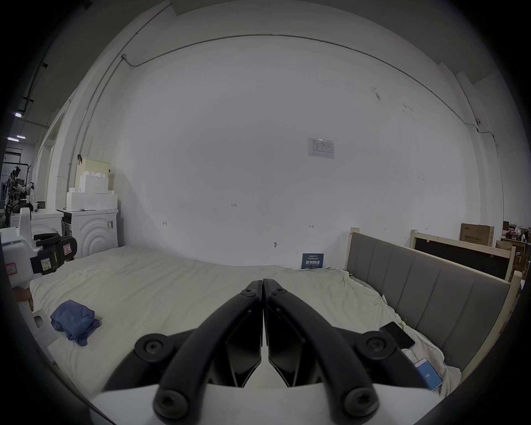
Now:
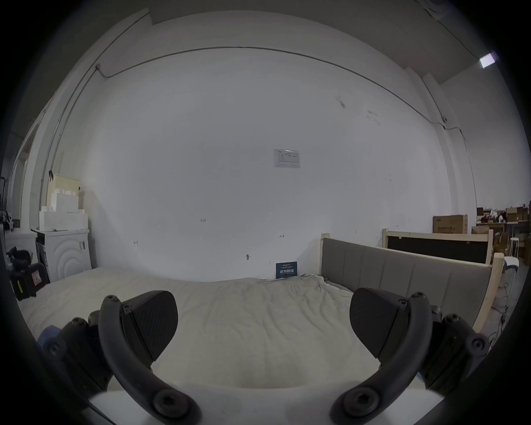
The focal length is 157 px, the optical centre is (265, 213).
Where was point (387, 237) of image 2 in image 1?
[415, 239]
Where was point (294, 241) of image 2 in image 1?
[322, 233]
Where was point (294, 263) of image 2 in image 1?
[321, 255]
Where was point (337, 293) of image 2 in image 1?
[361, 291]
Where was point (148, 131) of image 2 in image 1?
[180, 116]
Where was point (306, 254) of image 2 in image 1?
[333, 247]
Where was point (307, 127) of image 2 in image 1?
[342, 118]
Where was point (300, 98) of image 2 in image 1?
[334, 87]
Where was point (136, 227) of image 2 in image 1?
[166, 208]
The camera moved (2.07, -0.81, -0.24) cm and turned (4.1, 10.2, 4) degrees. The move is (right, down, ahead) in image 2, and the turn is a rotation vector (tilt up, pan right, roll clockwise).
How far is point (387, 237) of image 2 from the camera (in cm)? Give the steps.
In image 1: (415, 239)
Lens distortion: too large to triangulate
Estimated depth ≈ 136.1 cm
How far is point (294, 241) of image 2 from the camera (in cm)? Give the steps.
In image 1: (322, 233)
Lens distortion: small
Corrected for the turn = (322, 233) rotated by (-4.1, -10.2, -4) degrees = (294, 240)
Disparity in y = 240 − 241 = -1 px, too small to triangulate
Estimated depth ≈ 124.5 cm
